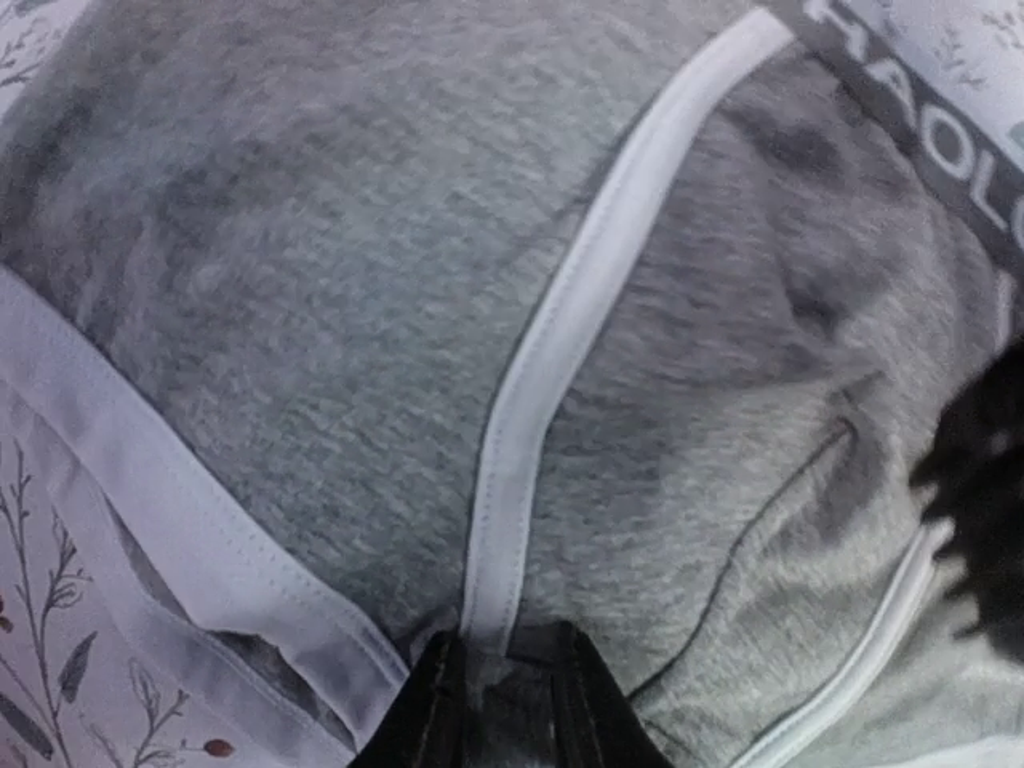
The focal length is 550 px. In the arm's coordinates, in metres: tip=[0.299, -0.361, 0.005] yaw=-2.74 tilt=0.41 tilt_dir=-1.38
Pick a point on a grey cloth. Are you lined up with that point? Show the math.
Grey cloth: at (304, 212)
Where the gripper would land: (509, 652)
Offset right in the picture: about -0.036 m
Offset up in the picture: about 0.082 m
Picture right, in the arm's axes = (cos(yaw), sin(yaw)) = (cos(-2.74), sin(-2.74)) = (-0.920, -0.391)
Picture up, in the arm's axes = (-sin(yaw), cos(yaw)) = (0.391, -0.920)
Move = offset right * picture right + offset up * picture up = -0.036 * (-0.920, -0.391) + 0.082 * (0.391, -0.920) = (0.065, -0.061) m
Goal = tip + move = (0.299, -0.361) + (0.065, -0.061) = (0.364, -0.422) m
Distance to move = sqrt(0.065^2 + (-0.061)^2) = 0.089 m
Lined up (within 0.02 m)? 0.089 >= 0.02, so no
